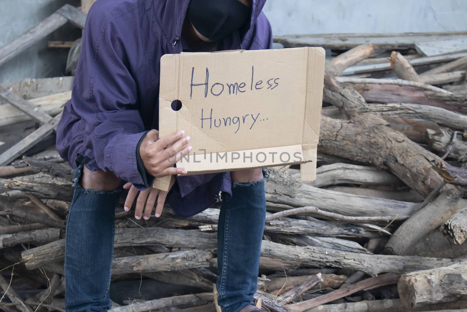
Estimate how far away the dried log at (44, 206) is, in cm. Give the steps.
Edge pixels: (26, 193), (60, 221)
Real span ~ 22.7 cm
Span in the image = sqrt((60 - 26)**2 + (221 - 193)**2) = 44 px
Focal length ~ 390 px
Distance = focal length * real span / span in the image = 390 * 22.7 / 44 = 201.2 cm
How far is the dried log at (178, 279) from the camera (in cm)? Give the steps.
Edge pixels: (142, 273), (212, 287)
Real span ~ 37.8 cm
Span in the image = sqrt((212 - 142)**2 + (287 - 273)**2) = 71 px
Distance = focal length * real span / span in the image = 390 * 37.8 / 71 = 207.6 cm
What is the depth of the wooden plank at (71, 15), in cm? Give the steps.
Edge pixels: (57, 10), (84, 26)
Real span ~ 26.9 cm
Span in the image = sqrt((84 - 57)**2 + (26 - 10)**2) = 31 px
Distance = focal length * real span / span in the image = 390 * 26.9 / 31 = 338.4 cm
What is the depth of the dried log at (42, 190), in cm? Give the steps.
Edge pixels: (5, 186), (73, 191)
Real span ~ 33.5 cm
Span in the image = sqrt((73 - 5)**2 + (191 - 186)**2) = 68 px
Distance = focal length * real span / span in the image = 390 * 33.5 / 68 = 192.1 cm
